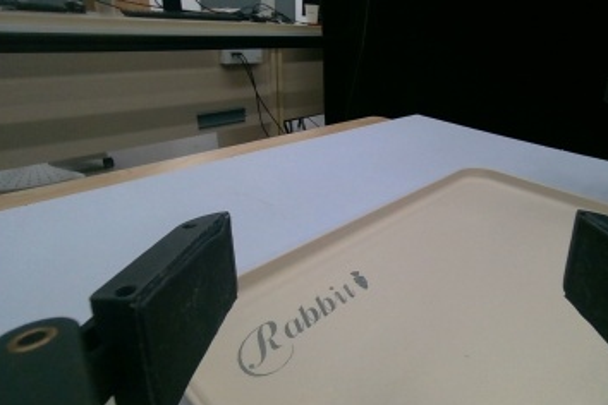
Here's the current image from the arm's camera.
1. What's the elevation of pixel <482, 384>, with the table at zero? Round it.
Measured up from the table, pixel <482, 384> is at 0 centimetres.
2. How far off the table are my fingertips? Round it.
To bring its tips level with the table, the hand must descend 10 centimetres.
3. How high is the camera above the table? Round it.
The lens's height over the table is 16 centimetres.
